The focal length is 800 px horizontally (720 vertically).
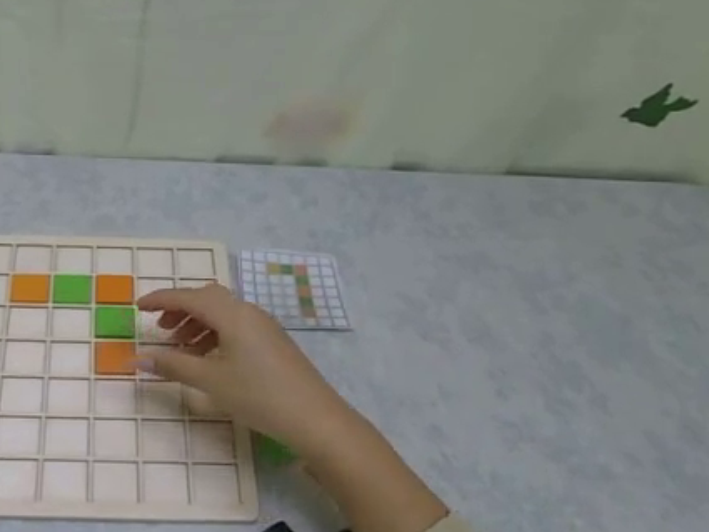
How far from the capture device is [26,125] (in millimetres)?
586

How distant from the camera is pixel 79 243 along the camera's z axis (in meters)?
0.56

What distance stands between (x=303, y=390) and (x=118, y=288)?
172mm

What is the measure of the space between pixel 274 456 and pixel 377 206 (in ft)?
0.85

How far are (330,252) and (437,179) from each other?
0.465 feet

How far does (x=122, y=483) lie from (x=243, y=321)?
0.422 feet

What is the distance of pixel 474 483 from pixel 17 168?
1.323ft

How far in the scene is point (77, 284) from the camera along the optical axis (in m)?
0.53

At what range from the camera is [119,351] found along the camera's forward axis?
51.3cm

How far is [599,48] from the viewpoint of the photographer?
2.163 ft

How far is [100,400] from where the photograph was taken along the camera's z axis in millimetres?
490

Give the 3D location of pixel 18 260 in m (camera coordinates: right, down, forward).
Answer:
(-0.232, -0.002, 0.534)

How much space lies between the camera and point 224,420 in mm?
505

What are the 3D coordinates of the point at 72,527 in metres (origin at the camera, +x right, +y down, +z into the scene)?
(-0.153, 0.165, 0.437)

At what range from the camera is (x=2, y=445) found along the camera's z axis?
0.45m

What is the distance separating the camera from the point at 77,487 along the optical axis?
1.479 feet

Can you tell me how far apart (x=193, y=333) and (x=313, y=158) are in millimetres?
240

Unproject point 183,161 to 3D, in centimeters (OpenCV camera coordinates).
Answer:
(-13.5, -9.4, 64.9)
